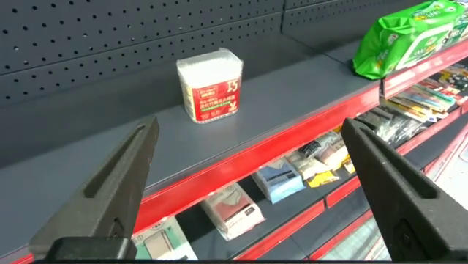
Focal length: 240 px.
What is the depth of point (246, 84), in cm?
47.2
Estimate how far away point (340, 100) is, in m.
0.433
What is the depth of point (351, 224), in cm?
109.9
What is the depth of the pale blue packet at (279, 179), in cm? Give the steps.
True size ≈ 12.7 cm
Endpoints: (261, 189), (296, 171)
Apparent size = √((296 − 261)² + (189 − 171)²) = 39 px
Distance = focal length × true size / apparent size = 240 × 12.7 / 39 = 78.2 cm
